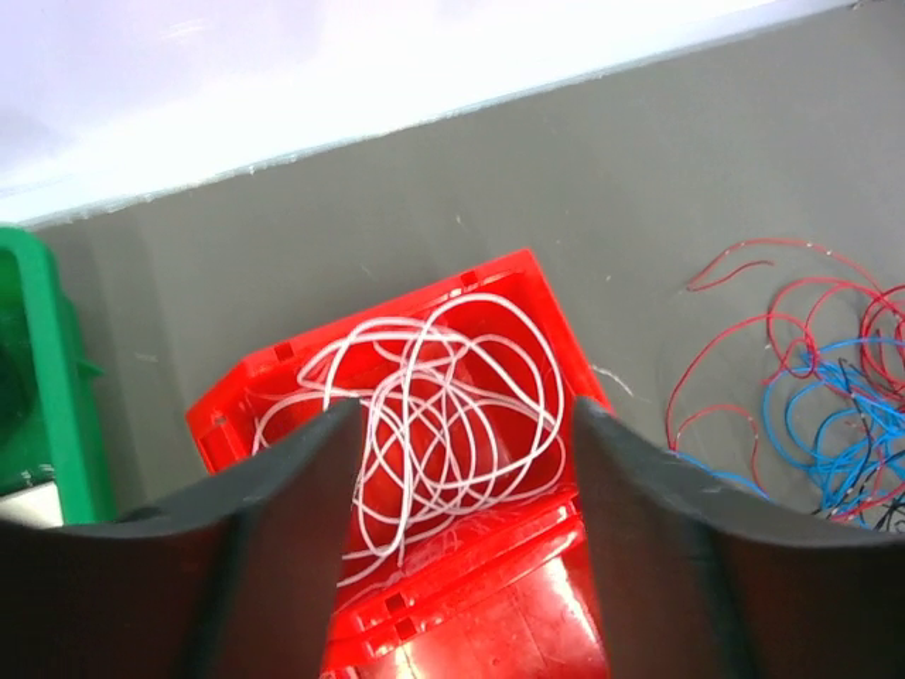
Relative to the hand, does the green tray seen at column 48, row 410 fall on the left or right?
Left
Relative to the hand, does the red divided bin seen at column 506, row 573 fall on the left or right?
Right
What's the remaining forward stroke to the green tray seen at column 48, row 410? [cm] Round it.
~4 cm
